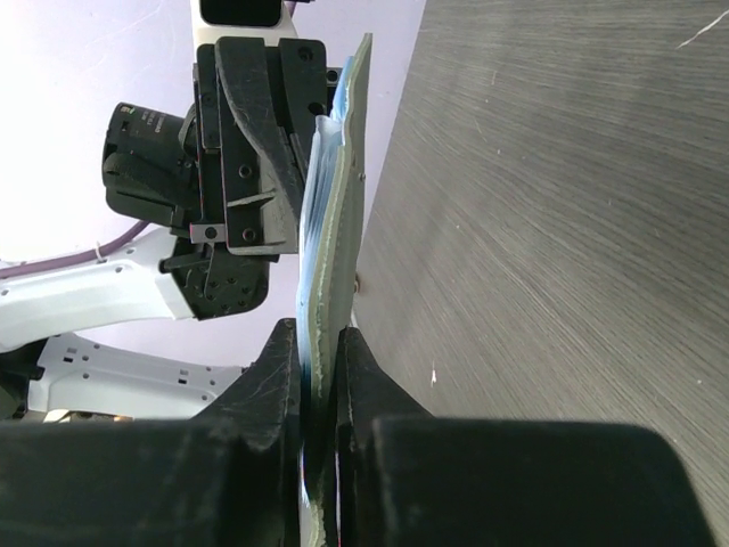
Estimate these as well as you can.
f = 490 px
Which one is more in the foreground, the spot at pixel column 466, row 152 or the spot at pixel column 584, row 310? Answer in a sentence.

Between the spot at pixel column 466, row 152 and the spot at pixel column 584, row 310, the one closer to the camera is the spot at pixel column 584, row 310.

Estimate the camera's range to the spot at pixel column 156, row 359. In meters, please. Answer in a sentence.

Looking through the camera, the spot at pixel column 156, row 359 is about 0.479 m away.

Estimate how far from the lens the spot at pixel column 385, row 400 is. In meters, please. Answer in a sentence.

From where the picture was taken, the spot at pixel column 385, row 400 is about 0.086 m away.

